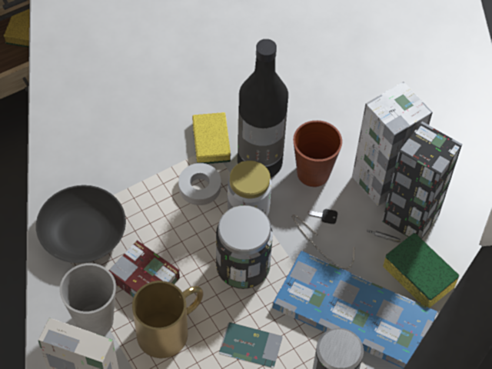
How far back from the lens is the card located at 250,344? -> Maybe 1.72 m.
Guess how far the box located at 354,308 is from the lens. -> Maybe 1.73 m.
Work out how far the box located at 354,308 is from the point at 240,216. -> About 0.23 m, straight-line.
